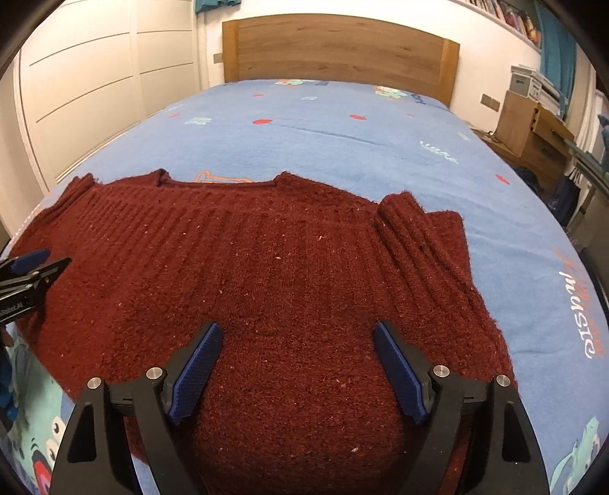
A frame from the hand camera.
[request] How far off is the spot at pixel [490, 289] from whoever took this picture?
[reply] 0.170 m
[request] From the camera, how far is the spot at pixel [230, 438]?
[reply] 0.072 m
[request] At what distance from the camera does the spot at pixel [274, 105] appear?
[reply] 0.570 m
